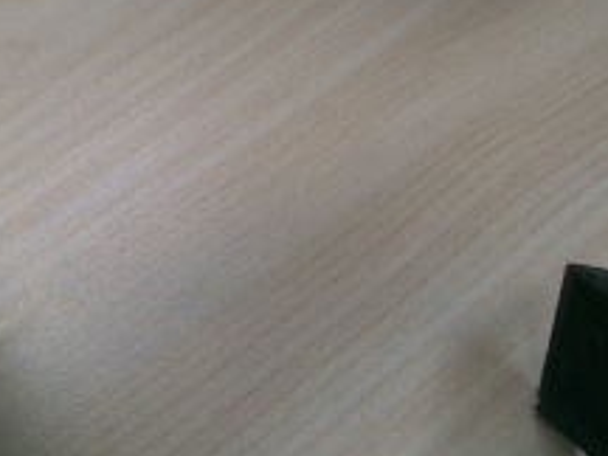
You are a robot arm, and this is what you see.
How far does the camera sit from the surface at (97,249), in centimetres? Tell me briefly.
10.7 cm from the camera.
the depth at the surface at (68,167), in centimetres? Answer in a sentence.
The camera is 11.4 cm from the surface at (68,167).
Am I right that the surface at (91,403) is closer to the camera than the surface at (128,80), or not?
Yes.
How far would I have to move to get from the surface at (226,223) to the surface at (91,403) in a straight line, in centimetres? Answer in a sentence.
That's roughly 4.0 cm.
